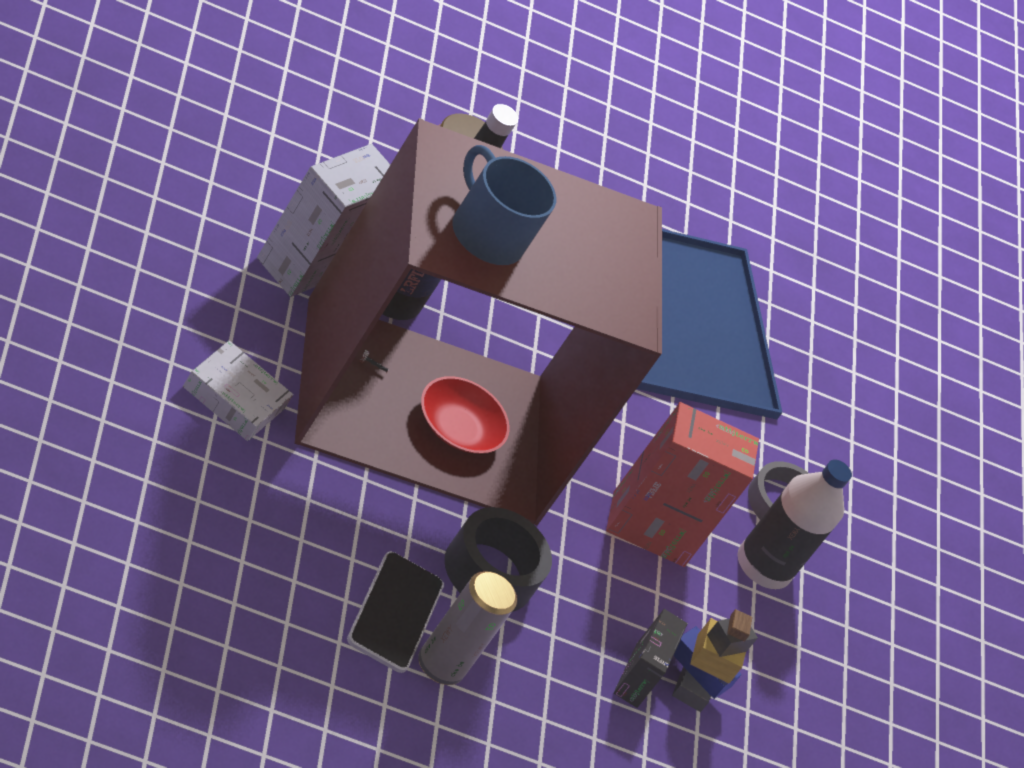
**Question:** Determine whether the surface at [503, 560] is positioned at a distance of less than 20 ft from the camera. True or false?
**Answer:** true

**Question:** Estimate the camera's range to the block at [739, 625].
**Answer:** 12.7 ft

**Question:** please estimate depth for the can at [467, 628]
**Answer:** 12.3 ft

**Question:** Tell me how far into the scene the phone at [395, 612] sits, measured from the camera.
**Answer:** 12.6 ft

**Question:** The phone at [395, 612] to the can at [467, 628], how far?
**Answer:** 0.4 ft

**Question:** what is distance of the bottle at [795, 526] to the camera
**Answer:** 13.3 ft

